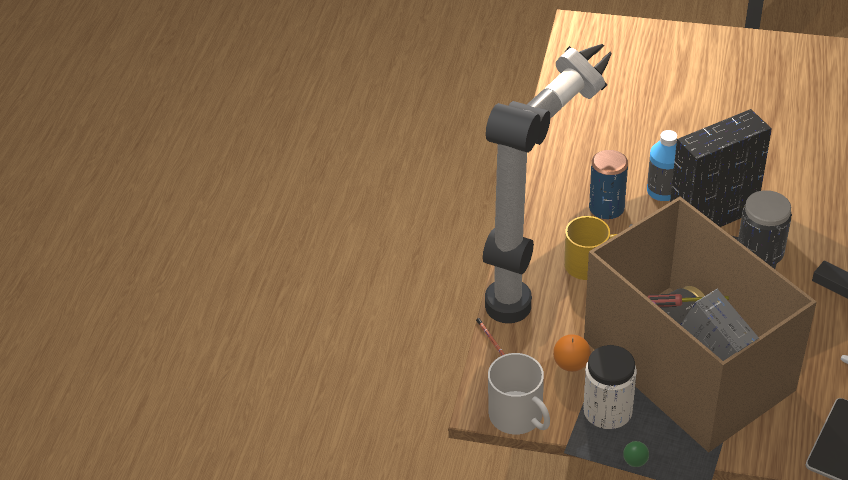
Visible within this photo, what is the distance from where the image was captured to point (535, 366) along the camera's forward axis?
7.590ft

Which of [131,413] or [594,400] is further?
[131,413]

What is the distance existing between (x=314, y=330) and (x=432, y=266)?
365 mm

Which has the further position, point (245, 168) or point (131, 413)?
point (245, 168)

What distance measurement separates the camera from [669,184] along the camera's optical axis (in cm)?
265.6

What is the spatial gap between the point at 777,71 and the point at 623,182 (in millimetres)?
547

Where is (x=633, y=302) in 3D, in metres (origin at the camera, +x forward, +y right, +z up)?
(2.261, 0.330, -0.098)

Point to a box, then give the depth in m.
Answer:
[722,166], 2.512 m

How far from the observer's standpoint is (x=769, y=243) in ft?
8.233

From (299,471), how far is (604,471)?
703 mm

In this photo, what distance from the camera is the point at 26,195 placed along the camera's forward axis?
13.189ft

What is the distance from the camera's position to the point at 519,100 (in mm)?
4211

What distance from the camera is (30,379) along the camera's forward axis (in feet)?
11.668

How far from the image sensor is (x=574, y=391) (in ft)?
7.824

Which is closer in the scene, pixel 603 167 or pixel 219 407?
pixel 603 167

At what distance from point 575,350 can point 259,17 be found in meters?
2.467

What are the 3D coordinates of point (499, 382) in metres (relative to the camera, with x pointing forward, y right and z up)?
(2.356, 0.124, -0.234)

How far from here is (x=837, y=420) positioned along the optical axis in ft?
7.581
